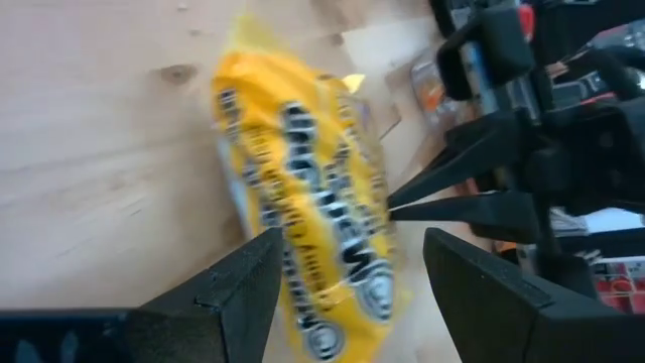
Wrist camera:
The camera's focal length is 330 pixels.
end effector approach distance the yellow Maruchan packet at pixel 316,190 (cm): 1.8
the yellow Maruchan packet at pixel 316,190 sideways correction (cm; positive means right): -1.3
